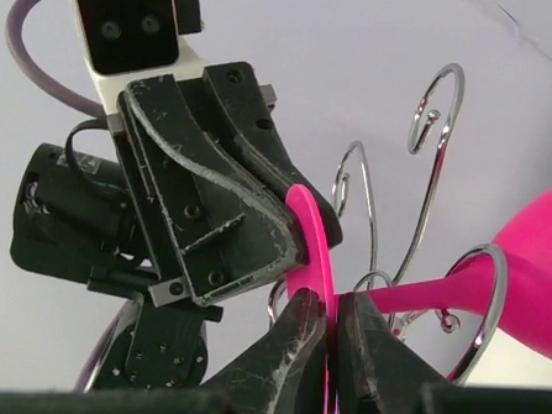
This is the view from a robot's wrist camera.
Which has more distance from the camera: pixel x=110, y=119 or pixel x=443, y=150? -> pixel x=443, y=150
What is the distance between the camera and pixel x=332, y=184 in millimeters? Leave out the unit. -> 636
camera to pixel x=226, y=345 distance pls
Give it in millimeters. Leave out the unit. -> 653
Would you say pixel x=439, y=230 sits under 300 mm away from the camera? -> No.
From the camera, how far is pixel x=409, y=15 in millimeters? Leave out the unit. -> 618
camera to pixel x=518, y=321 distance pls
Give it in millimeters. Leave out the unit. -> 155
